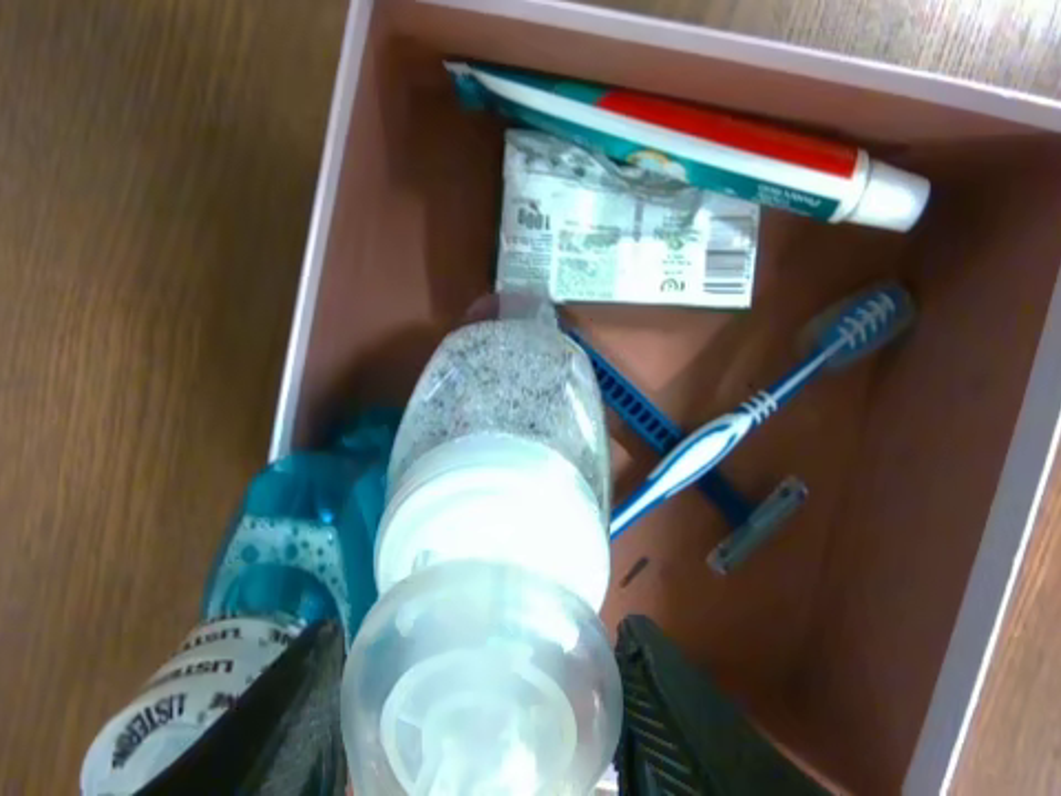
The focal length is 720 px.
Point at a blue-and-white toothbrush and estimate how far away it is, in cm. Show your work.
Pixel: (852, 330)
Edges: (645, 478), (904, 292)
Span in the image = √((904 - 645)² + (478 - 292)²) = 319 px
Actual span ≈ 10.8 cm
Depth = focal length × actual span / span in the image = 720 × 10.8 / 319 = 24.4 cm
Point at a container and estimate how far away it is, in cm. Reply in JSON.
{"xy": [843, 637], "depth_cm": 25.1}
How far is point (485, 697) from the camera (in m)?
0.077
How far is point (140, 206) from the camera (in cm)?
27.0
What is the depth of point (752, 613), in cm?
27.7
